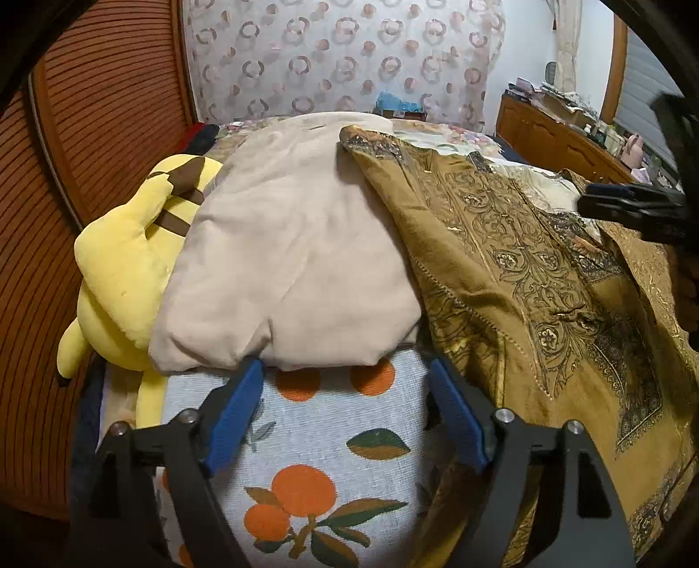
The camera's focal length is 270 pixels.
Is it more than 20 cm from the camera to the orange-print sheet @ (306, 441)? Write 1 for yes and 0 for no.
0
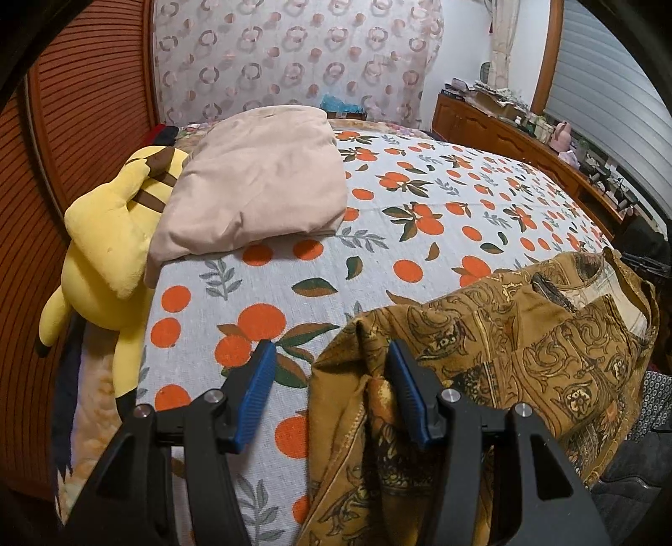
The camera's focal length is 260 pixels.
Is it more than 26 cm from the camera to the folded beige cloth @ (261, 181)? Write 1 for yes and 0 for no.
0
